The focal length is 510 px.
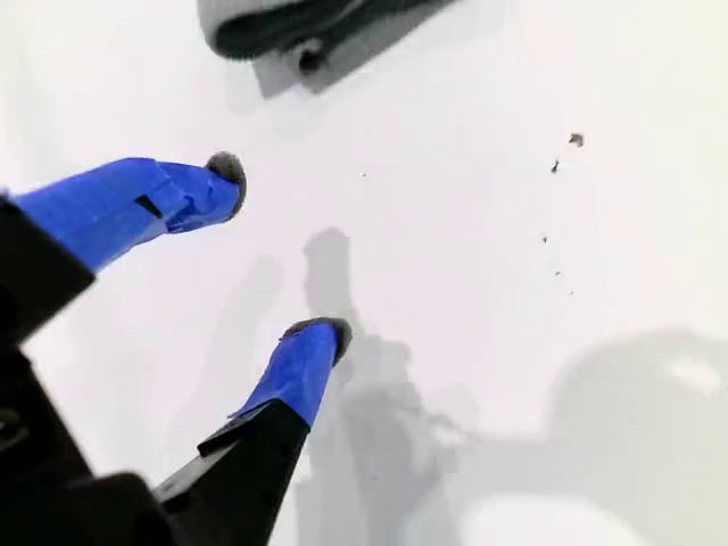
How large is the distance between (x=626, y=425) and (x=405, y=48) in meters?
0.13

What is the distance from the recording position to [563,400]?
14.9 cm

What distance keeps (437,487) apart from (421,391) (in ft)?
0.10

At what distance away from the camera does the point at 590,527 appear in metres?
0.15

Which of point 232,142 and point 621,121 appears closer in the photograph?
point 621,121

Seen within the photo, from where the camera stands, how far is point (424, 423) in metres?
0.17

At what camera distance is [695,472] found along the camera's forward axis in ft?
0.44

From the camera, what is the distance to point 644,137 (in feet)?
0.44

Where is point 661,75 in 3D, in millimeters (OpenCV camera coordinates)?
(75, -50, 132)

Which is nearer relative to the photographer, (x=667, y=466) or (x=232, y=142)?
(x=667, y=466)

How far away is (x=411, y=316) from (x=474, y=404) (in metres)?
0.03

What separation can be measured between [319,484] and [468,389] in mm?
69

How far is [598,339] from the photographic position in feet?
0.47

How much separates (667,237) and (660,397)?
0.04m

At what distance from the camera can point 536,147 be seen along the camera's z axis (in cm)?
14.8

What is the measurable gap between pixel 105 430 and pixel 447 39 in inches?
8.78

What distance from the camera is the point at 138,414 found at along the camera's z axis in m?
0.23

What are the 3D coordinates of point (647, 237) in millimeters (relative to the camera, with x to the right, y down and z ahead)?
(74, -9, 136)

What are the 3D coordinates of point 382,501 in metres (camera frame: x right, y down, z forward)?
(0.005, 0.078, 0.175)

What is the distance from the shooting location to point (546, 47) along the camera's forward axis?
5.76 inches
